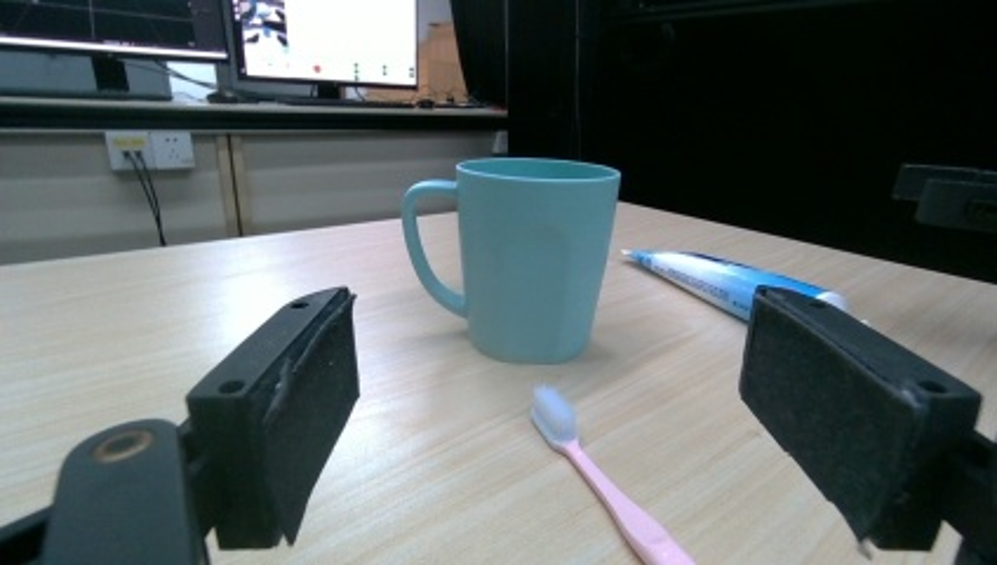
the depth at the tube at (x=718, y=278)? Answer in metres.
0.361 metres
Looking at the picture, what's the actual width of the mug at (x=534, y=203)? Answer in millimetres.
107 millimetres
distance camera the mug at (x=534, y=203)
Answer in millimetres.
238 millimetres
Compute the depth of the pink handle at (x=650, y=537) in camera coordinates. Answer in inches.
6.6 inches
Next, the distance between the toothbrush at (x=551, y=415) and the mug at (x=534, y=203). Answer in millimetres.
96 millimetres
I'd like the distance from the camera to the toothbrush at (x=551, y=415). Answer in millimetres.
214 millimetres
